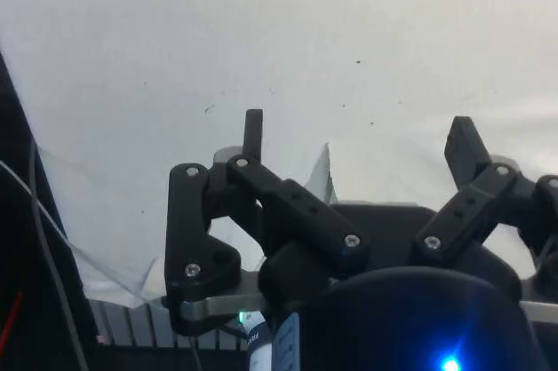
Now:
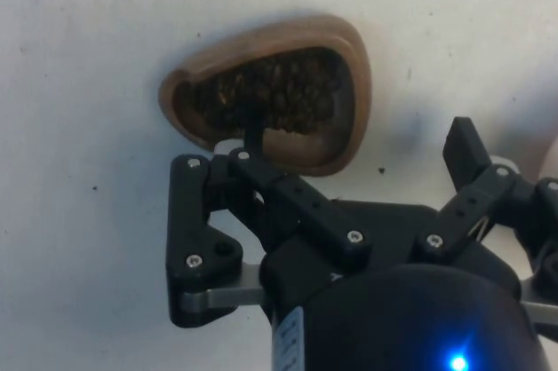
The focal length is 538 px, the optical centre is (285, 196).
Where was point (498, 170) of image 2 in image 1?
moved
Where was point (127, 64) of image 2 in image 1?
out of view
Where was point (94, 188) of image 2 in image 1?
out of view
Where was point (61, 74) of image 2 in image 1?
out of view
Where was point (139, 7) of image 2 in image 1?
out of view
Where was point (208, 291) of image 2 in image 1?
moved
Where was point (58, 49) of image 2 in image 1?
out of view
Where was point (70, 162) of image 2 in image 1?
out of view
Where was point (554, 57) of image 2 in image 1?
out of view
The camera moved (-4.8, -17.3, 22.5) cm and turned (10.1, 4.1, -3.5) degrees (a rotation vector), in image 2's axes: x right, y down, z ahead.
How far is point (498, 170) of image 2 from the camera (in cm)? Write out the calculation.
In image 1: it moved, so can't triangulate
Estimated depth ~ 17.5 cm
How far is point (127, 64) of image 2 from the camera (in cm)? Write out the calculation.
In image 1: out of view, so can't triangulate
Estimated depth ~ 25.8 cm
